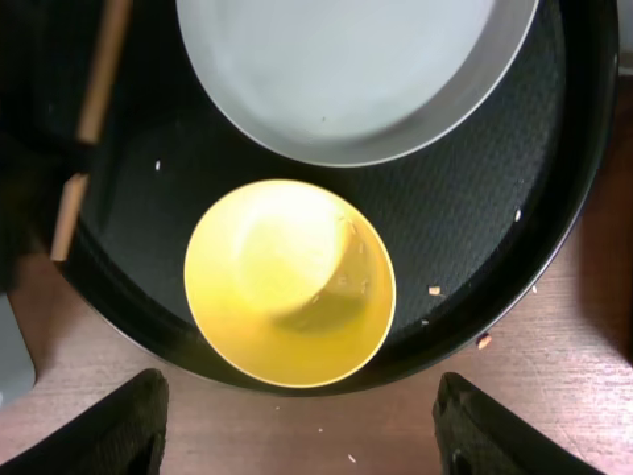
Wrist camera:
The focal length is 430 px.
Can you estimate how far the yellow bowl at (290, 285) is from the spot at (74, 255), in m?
0.166m
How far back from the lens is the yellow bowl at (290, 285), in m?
0.285m
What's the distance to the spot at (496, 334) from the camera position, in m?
0.272m
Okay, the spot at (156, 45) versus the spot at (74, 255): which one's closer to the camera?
The spot at (156, 45)
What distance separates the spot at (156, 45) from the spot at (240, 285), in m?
0.165m
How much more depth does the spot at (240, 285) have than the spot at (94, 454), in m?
0.227m
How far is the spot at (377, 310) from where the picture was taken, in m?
0.250m
